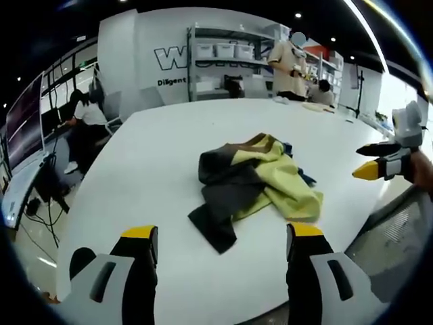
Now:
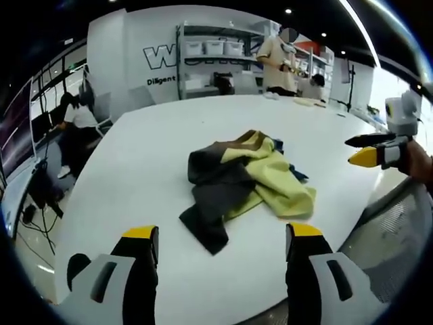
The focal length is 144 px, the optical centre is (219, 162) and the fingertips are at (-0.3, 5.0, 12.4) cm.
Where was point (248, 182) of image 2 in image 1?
[258, 184]
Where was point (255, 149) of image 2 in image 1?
[265, 152]
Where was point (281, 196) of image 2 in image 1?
[289, 198]
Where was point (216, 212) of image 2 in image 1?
[226, 212]
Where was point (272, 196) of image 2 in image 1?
[280, 198]
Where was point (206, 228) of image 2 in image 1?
[216, 227]
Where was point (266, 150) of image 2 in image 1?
[276, 153]
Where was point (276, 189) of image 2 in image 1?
[285, 191]
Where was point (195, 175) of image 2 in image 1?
[205, 175]
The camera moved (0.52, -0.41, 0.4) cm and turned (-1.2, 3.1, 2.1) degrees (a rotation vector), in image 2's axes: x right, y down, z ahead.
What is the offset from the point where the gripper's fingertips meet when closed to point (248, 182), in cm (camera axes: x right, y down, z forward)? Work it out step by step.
Match in image 1: (258, 184)
Lens distortion: small
Corrected for the turn = (258, 184) rotated by (1.2, -3.1, -2.1) degrees = (250, 179)
Parallax in y = 179 − 182 = -3 px, too small to triangulate
Estimated depth ≈ 24.6 cm
Right of the camera = (x − centre x) × depth ÷ focal length = (248 − 219) × 24.6 ÷ 144 = 5.0 cm
Down from the camera = (y − centre y) × depth ÷ focal length = (182 − 162) × 24.6 ÷ 144 = 3.4 cm
From the fingertips = (right, down, depth) − fingertips = (5.0, 3.4, 24.6) − (-0.3, 5.0, 12.4) = (5.3, -1.6, 12.2) cm
If I closed now, would that point be between the fingertips? no
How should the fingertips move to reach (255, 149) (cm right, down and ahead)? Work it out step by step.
Match in image 1: (265, 152)
Lens distortion: small
Corrected for the turn = (265, 152) rotated by (1.2, -3.1, -2.1) degrees = (256, 148)
Parallax in x = 256 − 255 = 1 px, too small to triangulate
Estimated depth ≈ 31.9 cm
Right of the camera = (x − centre x) × depth ÷ focal length = (255 − 219) × 31.9 ÷ 144 = 8.0 cm
Down from the camera = (y − centre y) × depth ÷ focal length = (149 − 162) × 31.9 ÷ 144 = -2.9 cm
From the fingertips = (right, down, depth) − fingertips = (8.0, -2.9, 31.9) − (-0.3, 5.0, 12.4) = (8.3, -7.9, 19.5) cm
If I closed now, would that point be between the fingertips? no
